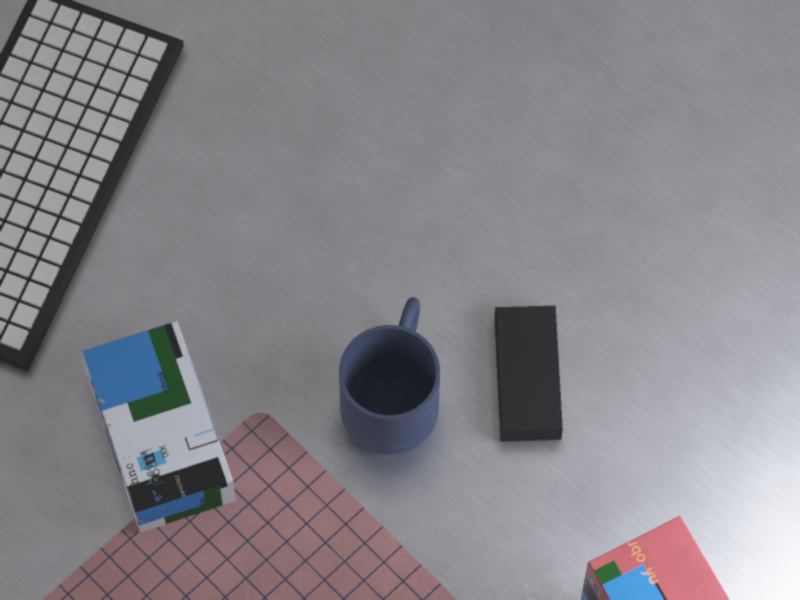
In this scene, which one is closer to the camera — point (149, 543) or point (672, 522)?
point (672, 522)

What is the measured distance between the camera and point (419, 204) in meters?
2.454

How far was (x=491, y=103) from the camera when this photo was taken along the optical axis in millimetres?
2489

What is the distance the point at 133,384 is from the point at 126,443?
0.154 ft

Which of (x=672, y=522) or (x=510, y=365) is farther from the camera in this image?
(x=510, y=365)

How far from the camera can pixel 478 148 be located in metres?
2.473

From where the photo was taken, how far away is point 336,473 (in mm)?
2367

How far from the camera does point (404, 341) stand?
2.350 m

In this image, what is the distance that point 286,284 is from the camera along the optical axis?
2.428 m

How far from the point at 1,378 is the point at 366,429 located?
0.946 ft

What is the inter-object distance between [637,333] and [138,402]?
1.274 feet

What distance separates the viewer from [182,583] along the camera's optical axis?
2332 mm

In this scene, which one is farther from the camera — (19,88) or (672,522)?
(19,88)

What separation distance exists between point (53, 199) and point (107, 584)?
1.024 feet

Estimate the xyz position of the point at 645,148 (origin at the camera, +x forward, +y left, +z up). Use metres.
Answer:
(2.474, -0.194, 0.119)

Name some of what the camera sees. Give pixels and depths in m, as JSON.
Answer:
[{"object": "box", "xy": [528, 373], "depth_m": 2.375}]

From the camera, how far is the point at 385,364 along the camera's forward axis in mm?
2398

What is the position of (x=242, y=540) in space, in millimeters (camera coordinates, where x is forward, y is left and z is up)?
(2345, 118, -180)
